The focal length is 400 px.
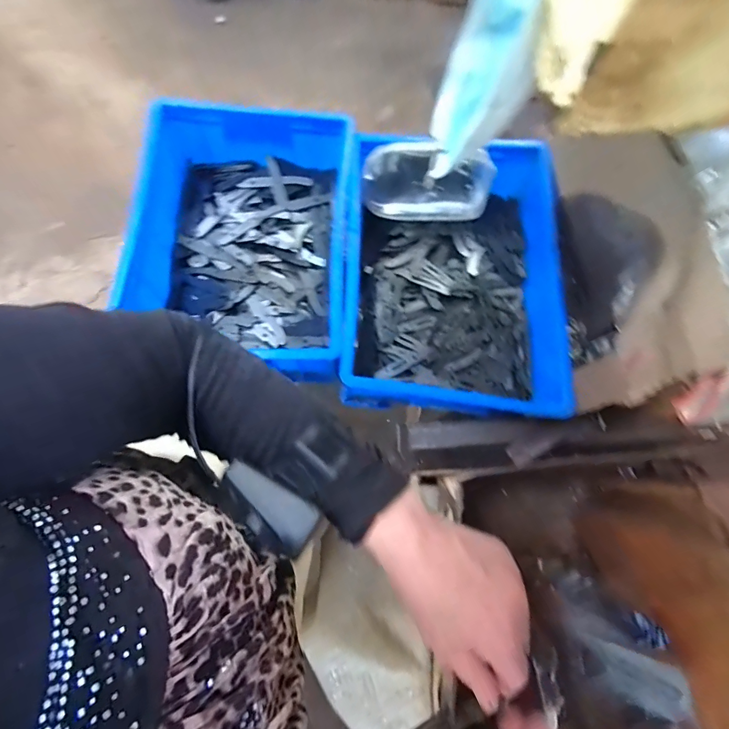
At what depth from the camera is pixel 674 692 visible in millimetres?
389

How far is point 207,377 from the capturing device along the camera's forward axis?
26.5cm

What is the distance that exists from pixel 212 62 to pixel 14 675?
205.0 centimetres

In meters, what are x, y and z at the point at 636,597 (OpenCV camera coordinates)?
(0.299, 0.256, 0.440)

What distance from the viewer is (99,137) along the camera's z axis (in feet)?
4.747

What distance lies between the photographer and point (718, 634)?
353mm

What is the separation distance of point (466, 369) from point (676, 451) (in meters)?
0.264

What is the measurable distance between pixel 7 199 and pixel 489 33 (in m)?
1.816

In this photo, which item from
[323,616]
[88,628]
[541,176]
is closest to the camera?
[88,628]

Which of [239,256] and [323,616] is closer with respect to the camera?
[323,616]

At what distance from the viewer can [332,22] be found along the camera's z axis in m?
1.554

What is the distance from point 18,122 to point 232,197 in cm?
139.0

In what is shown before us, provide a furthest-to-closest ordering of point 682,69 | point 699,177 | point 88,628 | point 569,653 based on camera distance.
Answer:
point 569,653
point 699,177
point 682,69
point 88,628

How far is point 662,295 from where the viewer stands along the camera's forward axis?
36.9cm

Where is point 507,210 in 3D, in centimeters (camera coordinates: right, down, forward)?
(26.2, -28.3, 73.3)

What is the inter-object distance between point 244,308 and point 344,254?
179 mm

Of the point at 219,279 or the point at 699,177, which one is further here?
the point at 219,279

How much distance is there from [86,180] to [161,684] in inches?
70.72

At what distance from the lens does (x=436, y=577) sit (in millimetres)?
251

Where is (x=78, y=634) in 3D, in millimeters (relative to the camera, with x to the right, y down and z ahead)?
(-113, 107, 158)

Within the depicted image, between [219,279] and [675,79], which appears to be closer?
[675,79]

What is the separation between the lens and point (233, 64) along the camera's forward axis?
5.342 ft

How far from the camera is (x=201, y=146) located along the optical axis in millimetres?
667
